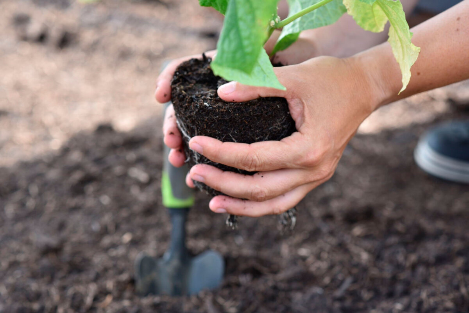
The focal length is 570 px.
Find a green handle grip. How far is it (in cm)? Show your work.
Location: (174, 183)
Opposite edges: (165, 104), (180, 208)
Size in pixels = sqrt((180 - 165)^2 + (208 - 104)^2) = 105 px
True size: about 10.3 cm
Distance from the camera = focal length * true size / size in pixels = 570 * 10.3 / 105 = 55.9 cm
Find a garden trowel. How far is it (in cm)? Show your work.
Location: (176, 255)
Opposite edges: (168, 103), (179, 294)
Size in pixels = sqrt((179 - 168)^2 + (294 - 103)^2) = 191 px
True size: about 19.0 cm
Distance from the camera = focal length * true size / size in pixels = 570 * 19.0 / 191 = 56.7 cm
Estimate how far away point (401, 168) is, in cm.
76.0
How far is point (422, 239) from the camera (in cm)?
61.0
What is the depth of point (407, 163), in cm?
77.3
